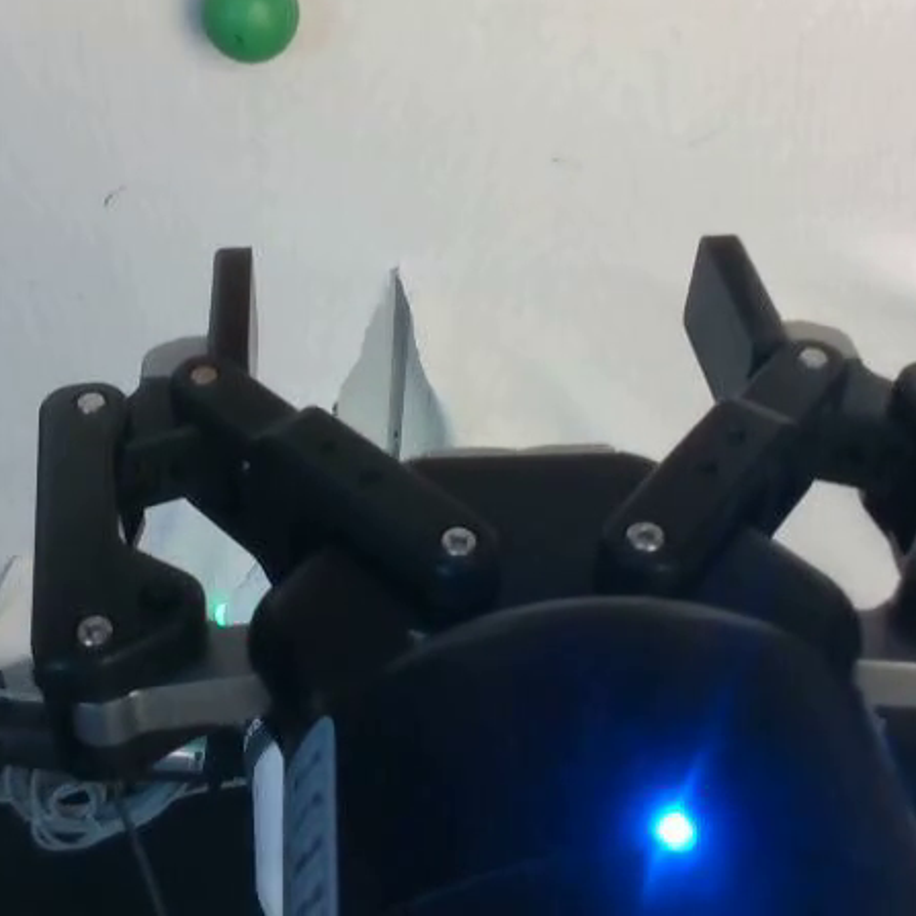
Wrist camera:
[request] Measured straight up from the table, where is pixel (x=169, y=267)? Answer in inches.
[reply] 0.0 inches
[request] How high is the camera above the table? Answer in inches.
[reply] 21.8 inches
